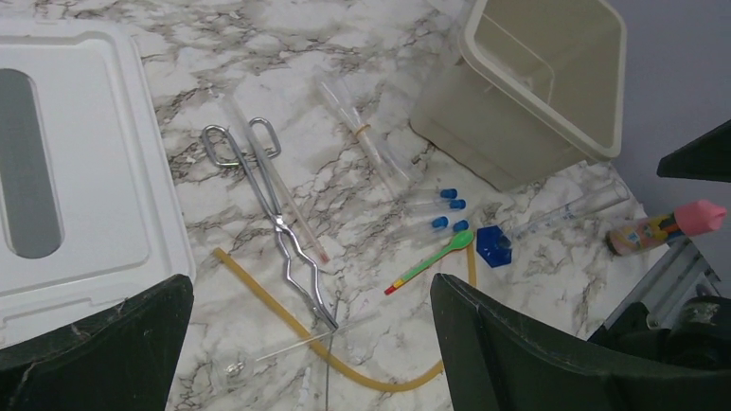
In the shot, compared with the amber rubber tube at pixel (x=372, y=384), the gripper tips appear higher.
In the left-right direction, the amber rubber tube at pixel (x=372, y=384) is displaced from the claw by 4.5 centimetres right.
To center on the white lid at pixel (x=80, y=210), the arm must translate left.
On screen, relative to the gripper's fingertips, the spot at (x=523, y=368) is lower.
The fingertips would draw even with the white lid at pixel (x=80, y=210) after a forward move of 14.4 centimetres.
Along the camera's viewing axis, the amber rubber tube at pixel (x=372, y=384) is 38.6 centimetres out.
